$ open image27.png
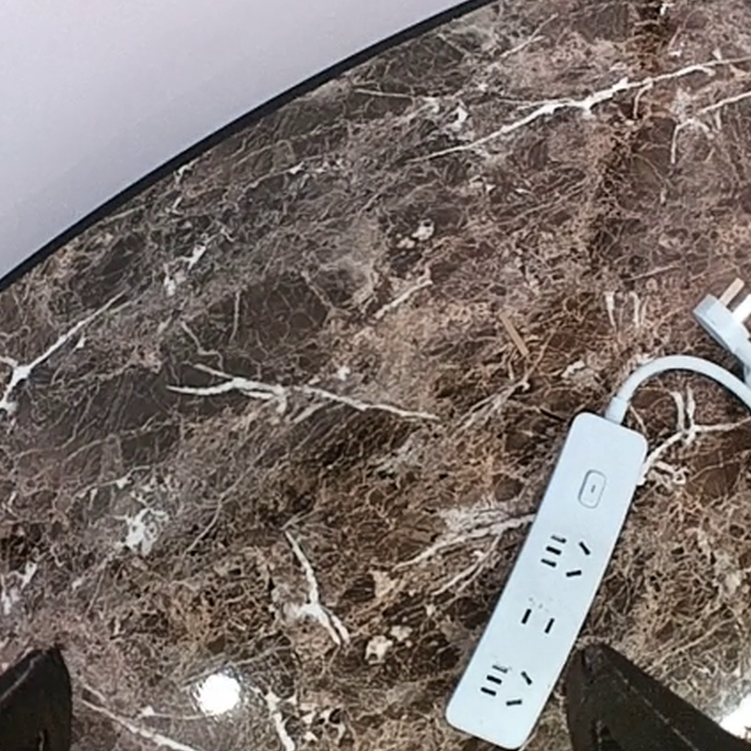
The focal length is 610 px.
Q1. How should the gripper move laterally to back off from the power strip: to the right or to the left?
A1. left

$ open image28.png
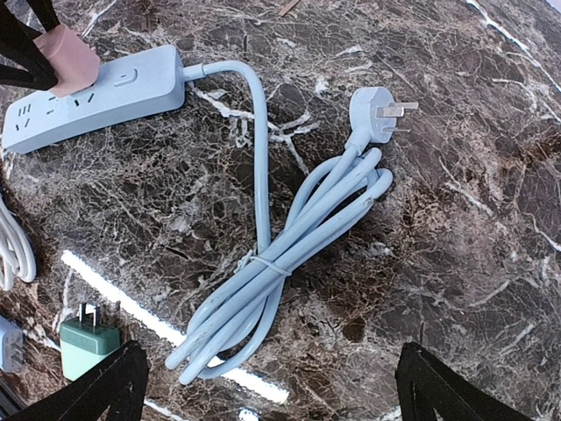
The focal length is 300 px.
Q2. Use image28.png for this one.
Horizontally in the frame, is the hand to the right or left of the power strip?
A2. right

